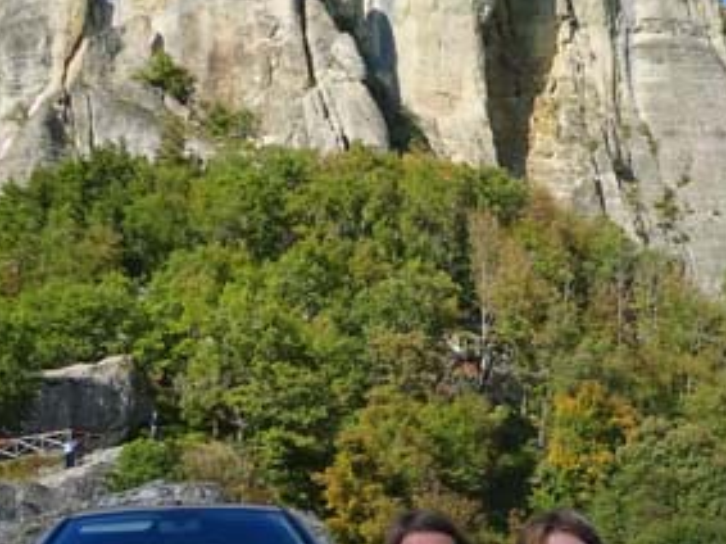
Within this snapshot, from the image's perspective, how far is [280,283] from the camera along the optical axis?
57902mm

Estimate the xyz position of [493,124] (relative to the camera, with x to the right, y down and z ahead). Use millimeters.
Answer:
(6196, -6943, 73846)

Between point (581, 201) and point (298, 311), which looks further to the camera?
point (581, 201)

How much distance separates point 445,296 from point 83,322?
1299cm

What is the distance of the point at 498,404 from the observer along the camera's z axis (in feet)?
189

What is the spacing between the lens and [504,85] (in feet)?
247

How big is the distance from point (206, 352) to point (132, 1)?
74.1ft

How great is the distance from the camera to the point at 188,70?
69015 millimetres

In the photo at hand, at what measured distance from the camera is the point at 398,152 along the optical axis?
68677 mm

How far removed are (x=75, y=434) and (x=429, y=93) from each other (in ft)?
88.6

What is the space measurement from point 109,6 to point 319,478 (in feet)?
91.6

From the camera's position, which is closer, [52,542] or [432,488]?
[52,542]

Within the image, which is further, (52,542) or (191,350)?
(191,350)

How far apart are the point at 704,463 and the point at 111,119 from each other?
30839mm

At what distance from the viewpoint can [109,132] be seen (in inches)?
2629

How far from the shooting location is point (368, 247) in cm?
6044

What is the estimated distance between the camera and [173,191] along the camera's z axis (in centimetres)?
6422

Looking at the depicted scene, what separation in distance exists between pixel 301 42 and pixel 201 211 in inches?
399

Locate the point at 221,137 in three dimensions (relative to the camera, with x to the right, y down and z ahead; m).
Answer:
(-5.81, -5.59, 67.30)

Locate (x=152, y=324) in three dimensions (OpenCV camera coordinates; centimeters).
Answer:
(-736, 191, 5647)

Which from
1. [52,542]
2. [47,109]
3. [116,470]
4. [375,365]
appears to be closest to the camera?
[52,542]

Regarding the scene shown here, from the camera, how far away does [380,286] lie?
57663 millimetres

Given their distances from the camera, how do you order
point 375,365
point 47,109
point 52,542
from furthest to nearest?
point 47,109, point 375,365, point 52,542
